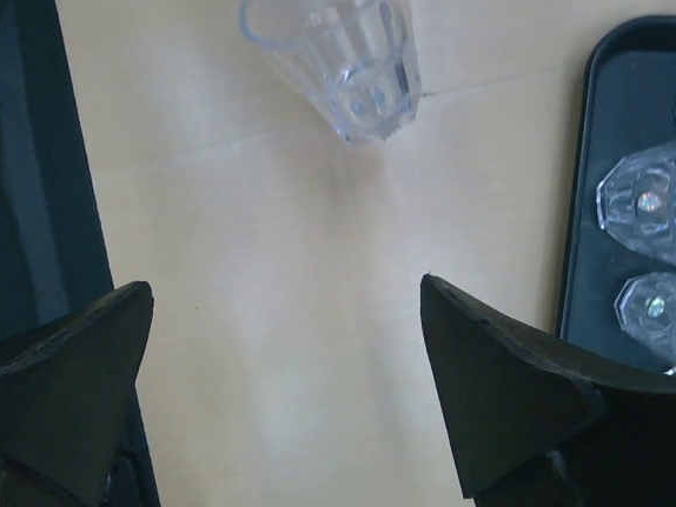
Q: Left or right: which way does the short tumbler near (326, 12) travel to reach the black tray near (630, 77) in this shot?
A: right
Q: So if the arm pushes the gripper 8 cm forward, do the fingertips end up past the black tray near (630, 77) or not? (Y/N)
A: N
